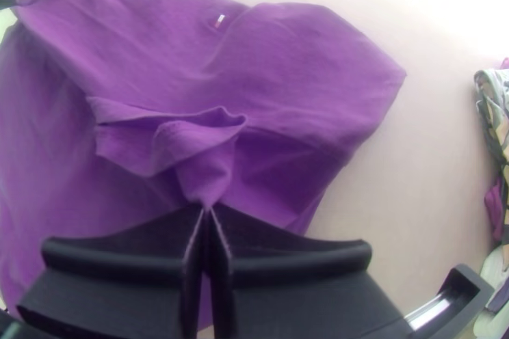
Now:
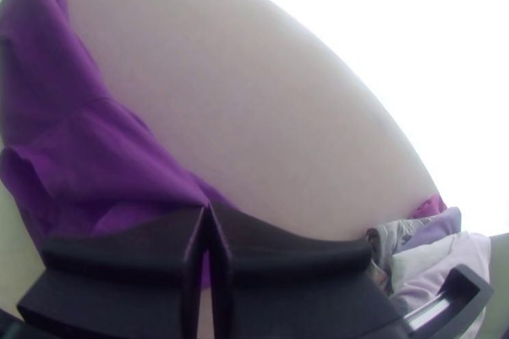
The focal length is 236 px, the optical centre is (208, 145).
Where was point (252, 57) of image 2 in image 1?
out of view
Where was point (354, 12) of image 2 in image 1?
out of view
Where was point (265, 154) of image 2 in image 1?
[351, 7]
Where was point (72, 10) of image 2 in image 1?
out of view
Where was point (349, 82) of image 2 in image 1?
out of view
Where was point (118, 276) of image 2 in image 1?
on the gripper
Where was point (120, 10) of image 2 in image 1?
out of view
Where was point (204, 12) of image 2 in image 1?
out of view
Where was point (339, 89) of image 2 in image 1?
out of view
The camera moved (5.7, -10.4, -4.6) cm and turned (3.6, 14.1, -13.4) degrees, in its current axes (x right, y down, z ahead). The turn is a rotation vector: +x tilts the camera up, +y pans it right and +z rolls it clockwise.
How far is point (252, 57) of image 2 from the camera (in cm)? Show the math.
In image 1: out of view, so can't triangulate
Estimated depth ≈ 29.7 cm
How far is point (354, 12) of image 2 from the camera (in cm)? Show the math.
In image 1: out of view, so can't triangulate
Estimated depth ≈ 37.9 cm
